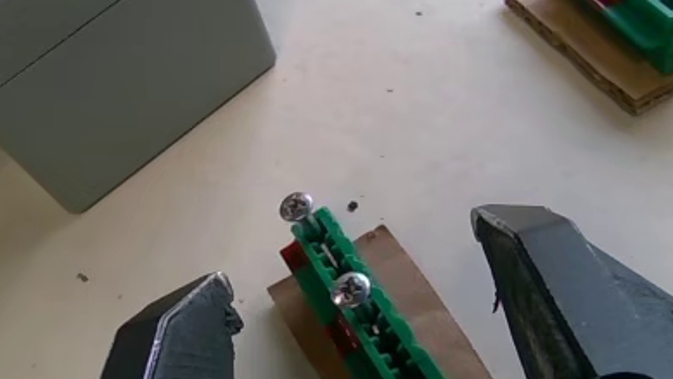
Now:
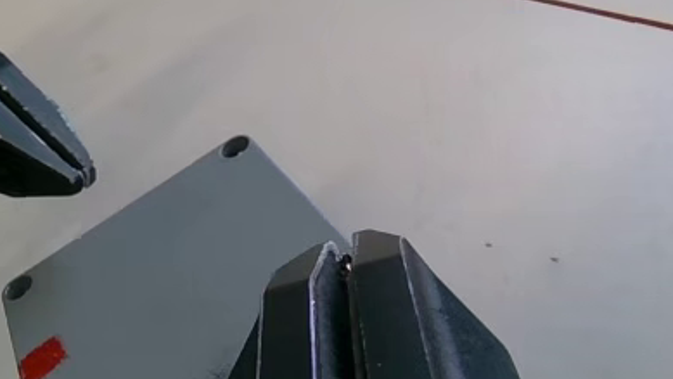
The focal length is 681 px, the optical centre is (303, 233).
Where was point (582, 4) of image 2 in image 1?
out of view
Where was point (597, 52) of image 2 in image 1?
out of view
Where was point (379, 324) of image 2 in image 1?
on the gripper
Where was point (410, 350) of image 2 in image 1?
on the gripper
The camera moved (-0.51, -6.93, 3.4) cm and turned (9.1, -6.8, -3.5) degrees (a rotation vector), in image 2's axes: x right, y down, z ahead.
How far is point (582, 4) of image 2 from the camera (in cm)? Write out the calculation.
In image 1: out of view, so can't triangulate
Estimated depth ~ 25.6 cm
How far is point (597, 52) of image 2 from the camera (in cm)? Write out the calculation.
In image 1: out of view, so can't triangulate
Estimated depth ~ 23.6 cm
